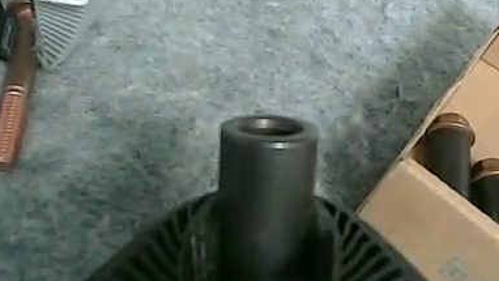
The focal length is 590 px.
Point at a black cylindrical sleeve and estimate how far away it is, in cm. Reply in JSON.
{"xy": [268, 162], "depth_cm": 11.0}
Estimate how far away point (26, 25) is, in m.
0.22
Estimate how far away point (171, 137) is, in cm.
21.6
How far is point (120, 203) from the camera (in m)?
0.20
